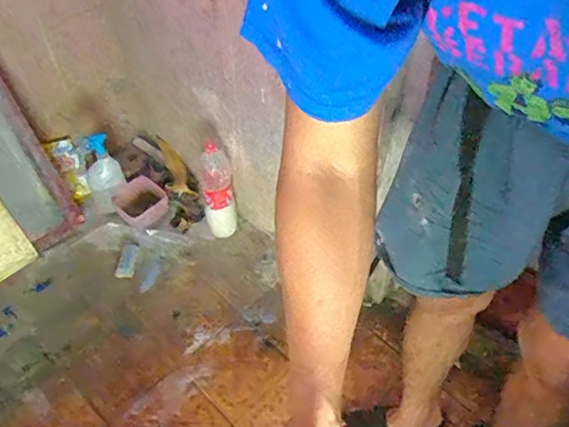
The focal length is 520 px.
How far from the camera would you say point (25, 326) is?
1.248 metres

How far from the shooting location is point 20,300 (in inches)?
50.52

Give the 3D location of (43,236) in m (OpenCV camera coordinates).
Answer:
(-0.635, 0.061, 1.370)

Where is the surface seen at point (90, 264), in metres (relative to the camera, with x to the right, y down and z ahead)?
(-0.513, 0.134, 1.372)

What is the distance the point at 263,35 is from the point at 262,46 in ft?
0.034

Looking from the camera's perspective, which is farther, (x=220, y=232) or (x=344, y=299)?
(x=220, y=232)

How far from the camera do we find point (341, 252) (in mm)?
433

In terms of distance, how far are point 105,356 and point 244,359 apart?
0.316 meters

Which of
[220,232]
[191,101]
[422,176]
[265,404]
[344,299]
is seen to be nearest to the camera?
[344,299]

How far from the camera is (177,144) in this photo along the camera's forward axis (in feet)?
4.624

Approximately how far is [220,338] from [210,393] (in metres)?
0.145

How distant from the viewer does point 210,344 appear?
1.216 meters

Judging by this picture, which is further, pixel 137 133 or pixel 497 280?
pixel 137 133

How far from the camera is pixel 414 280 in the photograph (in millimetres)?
708

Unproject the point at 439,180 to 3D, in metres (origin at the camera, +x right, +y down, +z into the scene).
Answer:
(0.184, -0.039, 0.617)

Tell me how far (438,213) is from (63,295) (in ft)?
3.469

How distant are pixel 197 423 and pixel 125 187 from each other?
2.296ft

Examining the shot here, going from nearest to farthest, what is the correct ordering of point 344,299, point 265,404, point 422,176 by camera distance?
1. point 344,299
2. point 422,176
3. point 265,404

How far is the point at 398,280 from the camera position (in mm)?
719

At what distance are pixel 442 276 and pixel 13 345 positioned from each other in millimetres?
995

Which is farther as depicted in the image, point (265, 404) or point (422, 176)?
point (265, 404)

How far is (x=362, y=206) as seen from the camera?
42.9 centimetres

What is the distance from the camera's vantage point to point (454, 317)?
0.844 m
